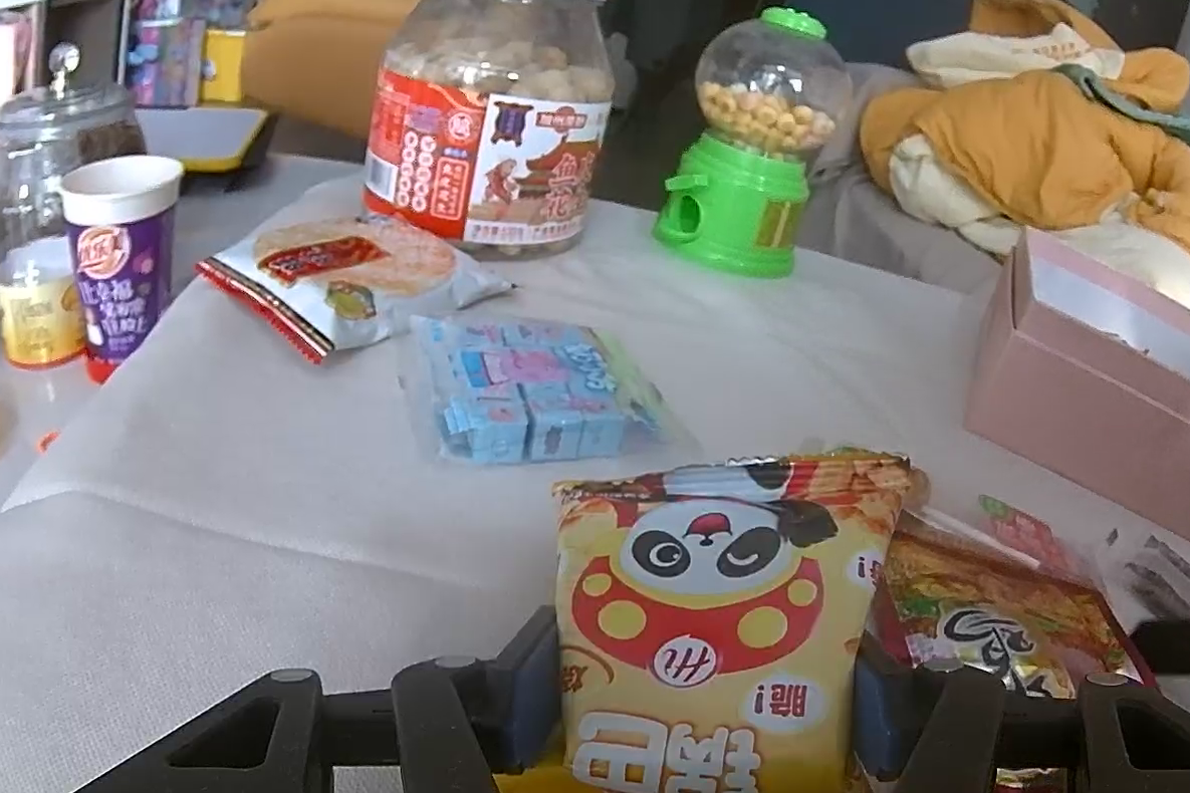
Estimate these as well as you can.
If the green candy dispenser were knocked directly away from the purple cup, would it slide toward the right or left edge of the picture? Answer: right
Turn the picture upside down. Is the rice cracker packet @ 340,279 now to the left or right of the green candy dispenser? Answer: right
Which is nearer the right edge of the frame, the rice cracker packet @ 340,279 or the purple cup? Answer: the rice cracker packet
